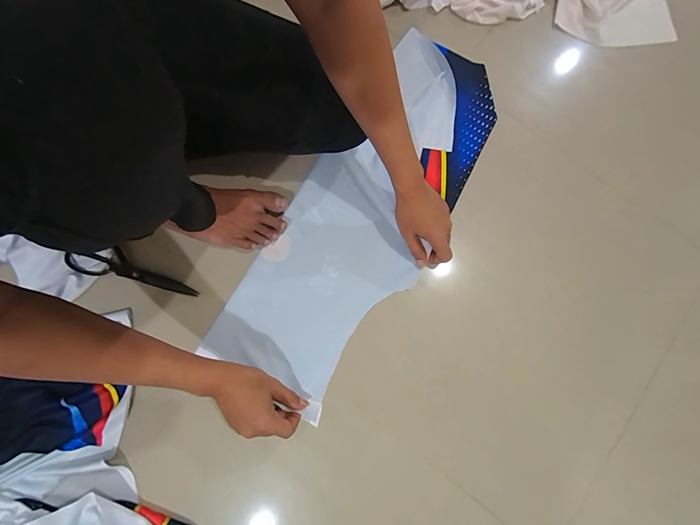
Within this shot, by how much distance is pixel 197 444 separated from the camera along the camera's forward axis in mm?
503

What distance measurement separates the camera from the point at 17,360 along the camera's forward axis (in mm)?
315

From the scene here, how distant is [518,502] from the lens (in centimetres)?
50.5

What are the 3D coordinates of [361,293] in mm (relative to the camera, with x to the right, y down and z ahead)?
(20, 53, 556)

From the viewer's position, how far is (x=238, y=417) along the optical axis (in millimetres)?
439

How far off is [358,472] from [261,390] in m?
0.225

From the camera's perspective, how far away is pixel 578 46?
678 mm

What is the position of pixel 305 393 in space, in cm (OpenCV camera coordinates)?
(-7.1, 20.9, 51.6)

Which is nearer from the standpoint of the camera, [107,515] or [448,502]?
[107,515]

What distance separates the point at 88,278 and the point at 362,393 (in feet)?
1.613

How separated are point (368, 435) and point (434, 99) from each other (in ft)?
2.047

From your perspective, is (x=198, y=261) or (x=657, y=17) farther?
(x=657, y=17)

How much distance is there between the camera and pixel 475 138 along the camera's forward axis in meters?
0.626

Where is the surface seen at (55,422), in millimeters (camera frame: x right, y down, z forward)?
(-445, 243, 487)

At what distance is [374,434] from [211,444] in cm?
25.9

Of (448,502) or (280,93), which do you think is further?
(448,502)

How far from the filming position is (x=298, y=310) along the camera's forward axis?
1.793 ft

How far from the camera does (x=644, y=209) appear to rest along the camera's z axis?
27.51 inches

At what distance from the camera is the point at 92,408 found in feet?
1.632

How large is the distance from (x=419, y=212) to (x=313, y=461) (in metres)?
0.436

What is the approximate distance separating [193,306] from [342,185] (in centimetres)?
33.3
